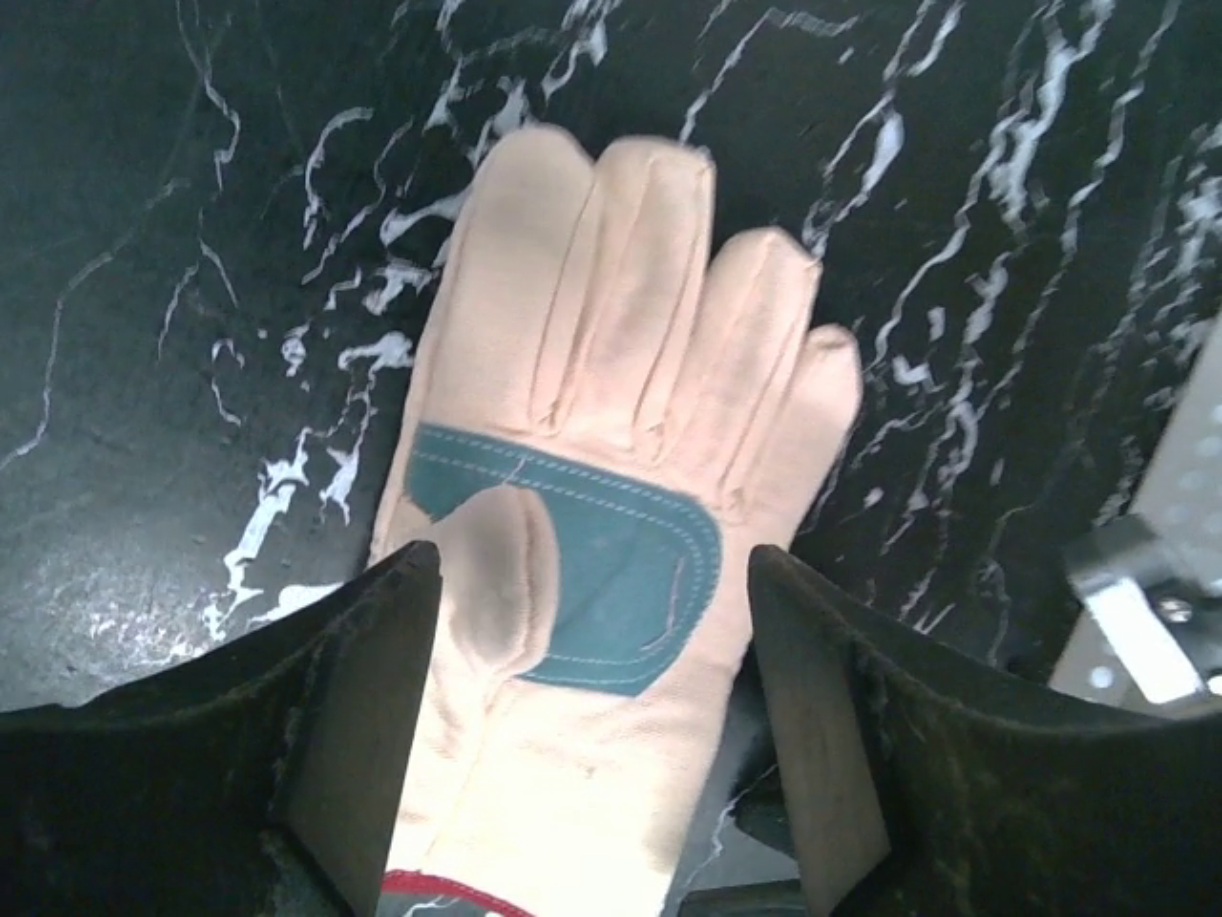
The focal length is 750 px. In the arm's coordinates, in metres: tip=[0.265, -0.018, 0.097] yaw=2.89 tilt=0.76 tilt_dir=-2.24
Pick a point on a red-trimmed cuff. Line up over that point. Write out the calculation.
Red-trimmed cuff: pixel (405, 883)
Where the gripper would land: (511, 490)
Offset right in the image: about -0.034 m
Offset up in the image: about -0.134 m
Image right, in the arm's axes = (cos(yaw), sin(yaw)) = (cos(2.89), sin(2.89)) = (-0.969, 0.249)
Image up, in the arm's axes = (-sin(yaw), cos(yaw)) = (-0.249, -0.969)
Move = offset right * image right + offset up * image up = -0.034 * (-0.969, 0.249) + (-0.134) * (-0.249, -0.969) = (0.066, 0.121) m
New position = tip + move = (0.265, -0.018) + (0.066, 0.121) = (0.331, 0.103) m
Distance to move = sqrt(0.066^2 + 0.121^2) = 0.138 m
Lined up before the move (within 0.02 m)? 0.138 >= 0.02, so no
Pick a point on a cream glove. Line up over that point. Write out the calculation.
Cream glove: pixel (659, 409)
Where the gripper would land: (511, 490)
Offset right in the image: about 0.045 m
Offset up in the image: about 0.021 m
Image right, in the arm's axes = (cos(yaw), sin(yaw)) = (cos(2.89), sin(2.89)) = (-0.969, 0.249)
Image up, in the arm's axes = (-sin(yaw), cos(yaw)) = (-0.249, -0.969)
Move = offset right * image right + offset up * image up = 0.045 * (-0.969, 0.249) + 0.021 * (-0.249, -0.969) = (-0.049, -0.009) m
New position = tip + move = (0.265, -0.018) + (-0.049, -0.009) = (0.216, -0.027) m
Distance to move = sqrt((-0.049)^2 + (-0.009)^2) = 0.050 m
Lined up before the move (within 0.02 m)? 0.050 >= 0.02, so no
